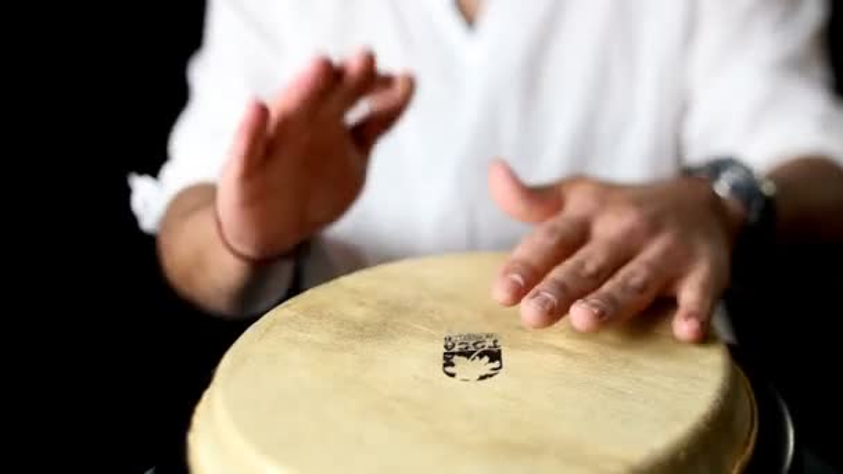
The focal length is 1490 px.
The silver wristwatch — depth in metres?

approximately 0.887 m

